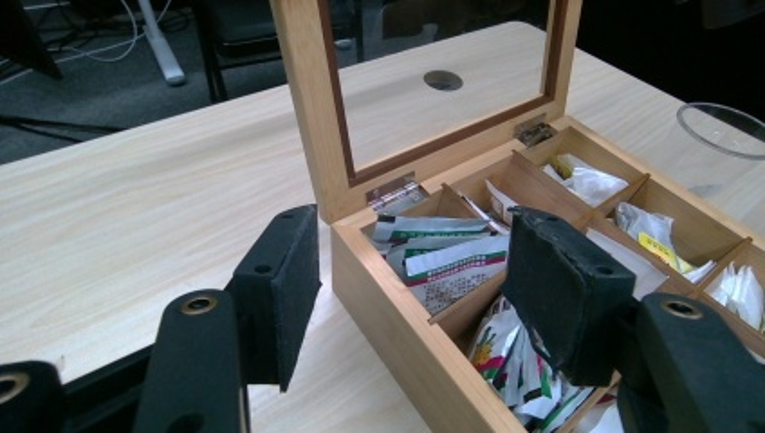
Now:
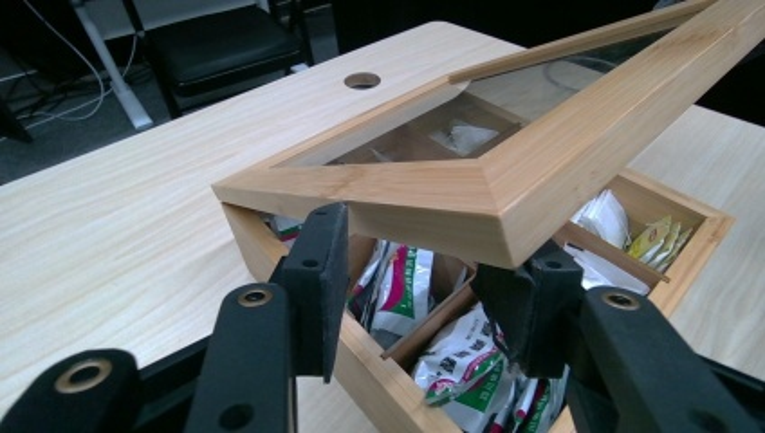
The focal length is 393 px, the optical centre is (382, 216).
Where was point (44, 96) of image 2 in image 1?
[74, 31]
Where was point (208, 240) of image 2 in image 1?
hidden
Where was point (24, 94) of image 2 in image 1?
[55, 26]
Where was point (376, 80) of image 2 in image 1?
[458, 81]
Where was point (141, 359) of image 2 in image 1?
hidden
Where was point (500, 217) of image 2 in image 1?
out of view
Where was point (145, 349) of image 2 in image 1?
hidden
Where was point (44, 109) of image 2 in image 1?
[74, 44]
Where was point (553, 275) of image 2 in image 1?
on the gripper
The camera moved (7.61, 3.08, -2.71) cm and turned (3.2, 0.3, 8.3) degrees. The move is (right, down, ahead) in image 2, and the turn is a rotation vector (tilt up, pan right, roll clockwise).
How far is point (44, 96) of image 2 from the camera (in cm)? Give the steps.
In image 1: (74, 31)
Lens distortion: small
With the camera's turn undone = (74, 31) rotated by (-3.2, -0.3, -8.3) degrees = (56, 102)
Parallax in x = 56 - 44 = 12 px
Pixels from centre = 56 - 382 = -326 px
Depth = (focal length · move right - pixels from centre · move ahead) / parallax = (393 · 7.61 - (-326) · (-2.71)) / 12 = (2990.73 - 883.46) / 12 = 2107.27 / 12 = 175.6 cm
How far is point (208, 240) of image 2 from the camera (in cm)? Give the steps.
In image 1: hidden, so can't triangulate
Estimated depth ≈ 33.0 cm
